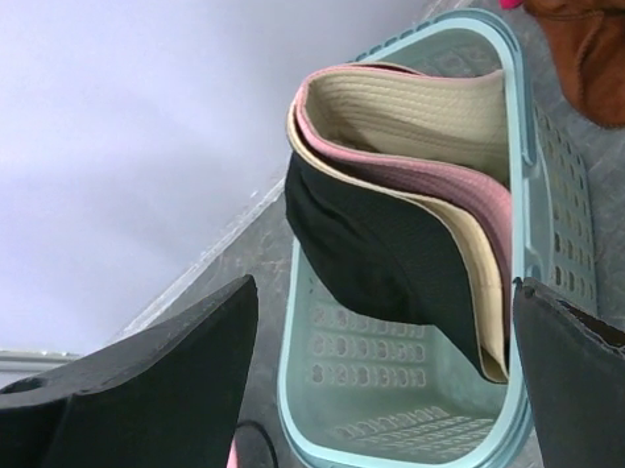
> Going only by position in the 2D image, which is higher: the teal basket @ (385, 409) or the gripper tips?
the gripper tips
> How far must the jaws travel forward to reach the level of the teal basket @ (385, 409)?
2.8 in
